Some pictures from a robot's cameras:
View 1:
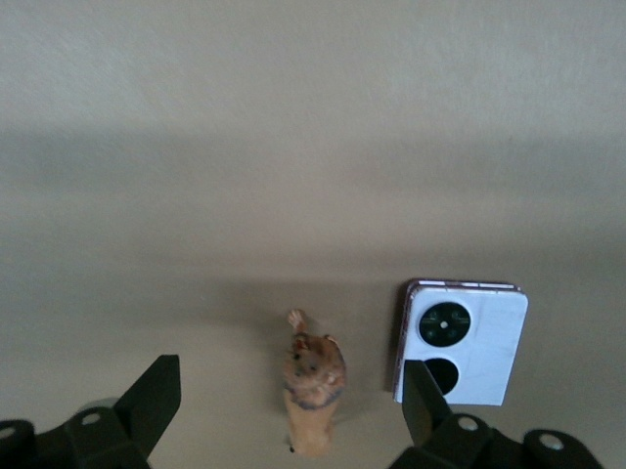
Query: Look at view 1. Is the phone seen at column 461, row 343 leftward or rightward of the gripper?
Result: It's right for the phone seen at column 461, row 343.
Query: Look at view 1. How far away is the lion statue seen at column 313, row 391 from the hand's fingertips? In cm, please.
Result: It's 1.9 cm.
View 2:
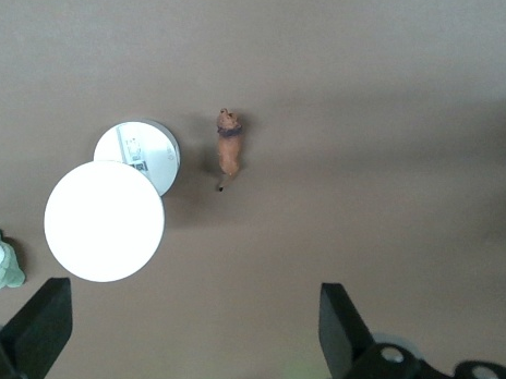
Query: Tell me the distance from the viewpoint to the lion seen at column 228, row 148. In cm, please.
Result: 56.1 cm from the camera.
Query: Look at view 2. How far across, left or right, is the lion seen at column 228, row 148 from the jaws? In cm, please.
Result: Looks like 1.7 cm right.
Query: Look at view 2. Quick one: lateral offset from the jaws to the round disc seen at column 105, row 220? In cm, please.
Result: That's 10.5 cm left.
